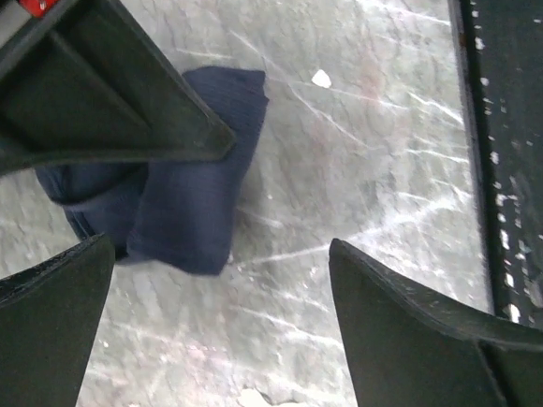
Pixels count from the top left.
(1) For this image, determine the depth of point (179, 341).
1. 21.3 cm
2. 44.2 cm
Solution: 1
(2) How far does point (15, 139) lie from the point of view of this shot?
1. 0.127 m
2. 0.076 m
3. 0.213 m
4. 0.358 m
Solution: 1
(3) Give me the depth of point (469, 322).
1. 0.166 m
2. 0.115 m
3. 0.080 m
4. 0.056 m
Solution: 3
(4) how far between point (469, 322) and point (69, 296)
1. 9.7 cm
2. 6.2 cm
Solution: 1
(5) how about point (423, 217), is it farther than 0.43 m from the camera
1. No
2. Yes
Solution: 1
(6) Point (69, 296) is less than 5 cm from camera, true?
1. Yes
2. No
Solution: 2
